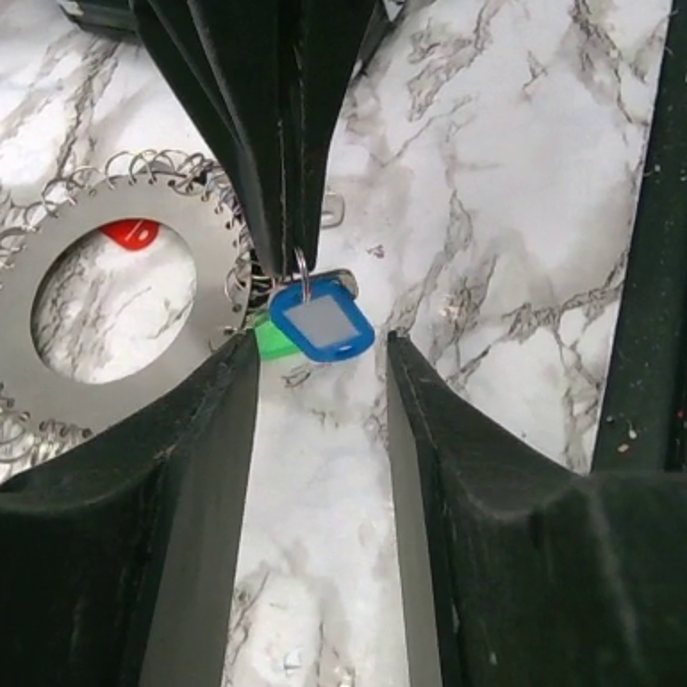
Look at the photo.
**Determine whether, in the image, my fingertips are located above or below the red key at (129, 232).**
below

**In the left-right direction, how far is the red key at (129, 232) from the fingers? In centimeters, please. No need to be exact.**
left 11 centimeters

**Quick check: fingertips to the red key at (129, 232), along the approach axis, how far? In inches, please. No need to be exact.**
6 inches

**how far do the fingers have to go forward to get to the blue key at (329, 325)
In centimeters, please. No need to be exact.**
3 centimeters

